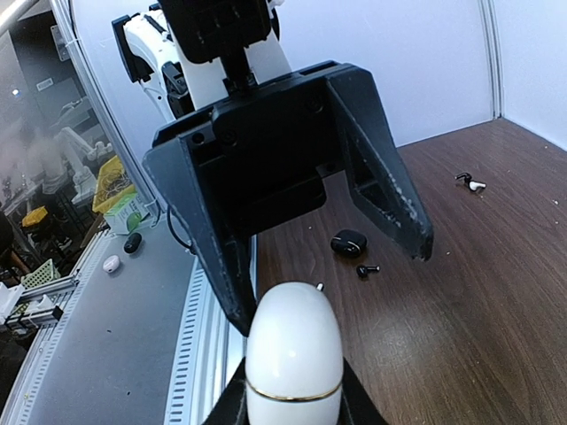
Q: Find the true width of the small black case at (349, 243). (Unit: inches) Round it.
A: 2 in
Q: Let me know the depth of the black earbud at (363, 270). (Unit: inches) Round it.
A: 16 in
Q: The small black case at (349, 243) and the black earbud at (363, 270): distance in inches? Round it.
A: 2 in
